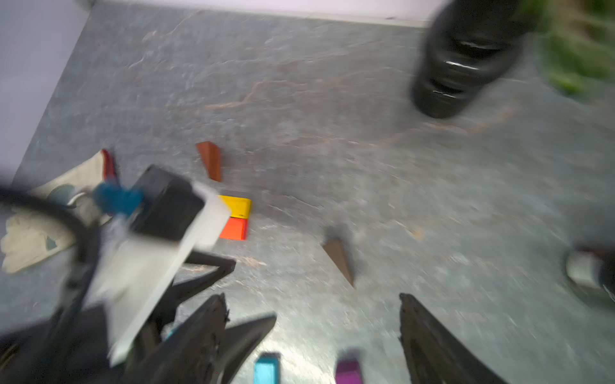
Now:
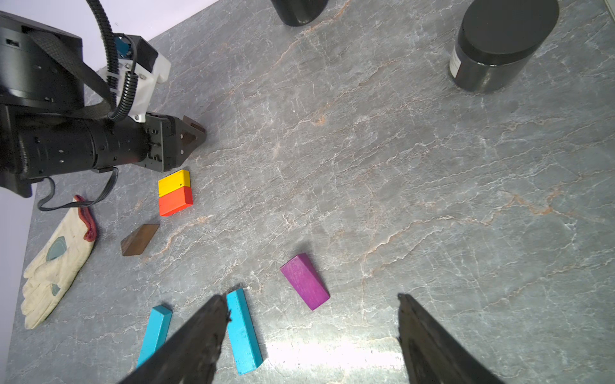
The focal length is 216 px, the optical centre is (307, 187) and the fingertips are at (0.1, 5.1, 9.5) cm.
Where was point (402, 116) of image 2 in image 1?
[500, 278]
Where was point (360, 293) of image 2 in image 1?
out of view
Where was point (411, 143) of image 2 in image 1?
[500, 311]
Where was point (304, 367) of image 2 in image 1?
out of view
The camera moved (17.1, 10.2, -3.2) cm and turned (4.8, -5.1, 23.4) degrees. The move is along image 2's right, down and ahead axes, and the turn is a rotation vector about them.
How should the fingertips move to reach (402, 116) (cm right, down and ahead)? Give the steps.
In image 1: (500, 278)
Lens distortion: small
Corrected for the turn = (500, 278) rotated by (-4.8, 5.1, -23.4) degrees = (571, 209)
Disparity in x = 571 − 402 = 169 px
Pixels from centre = 571 − 307 = 264 px
Depth = (focal length × move right − pixels from centre × move ahead) / disparity = (216 × 17.1 − 264 × (-3.2)) / 169 = (3693.6 − (-844.8)) / 169 = 4538.4 / 169 = 26.9 cm
Right of the camera ≈ 11.8 cm
Down from the camera ≈ -8.2 cm
From the fingertips = (right, down, depth) − fingertips = (11.8, -8.2, 26.9) − (0.1, 5.1, 9.5) = (11.7, -13.3, 17.4) cm
Between the fingers? no
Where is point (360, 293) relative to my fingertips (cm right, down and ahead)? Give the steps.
In image 1: out of view, so can't triangulate
Depth by eye ≈ 25.3 cm
Right of the camera ≈ 6.2 cm
Down from the camera ≈ 11.6 cm
From the fingertips = (right, down, depth) − fingertips = (6.2, 11.6, 25.3) − (0.1, 5.1, 9.5) = (6.1, 6.5, 15.8) cm
Between the fingers? no
